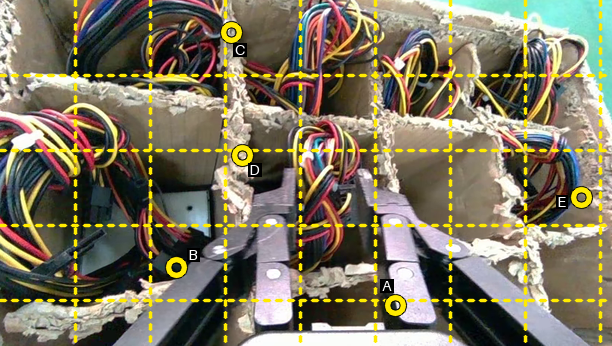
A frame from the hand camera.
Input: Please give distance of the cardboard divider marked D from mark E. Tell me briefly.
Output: 269 millimetres
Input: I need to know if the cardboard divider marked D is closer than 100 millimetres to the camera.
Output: No.
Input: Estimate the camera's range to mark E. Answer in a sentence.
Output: Its depth is about 260 millimetres.
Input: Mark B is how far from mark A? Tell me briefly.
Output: Best guess: 160 millimetres.
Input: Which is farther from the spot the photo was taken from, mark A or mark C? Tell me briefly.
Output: Mark C, I'd say.
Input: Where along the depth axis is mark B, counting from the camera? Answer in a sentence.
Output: I'd say 198 millimetres.
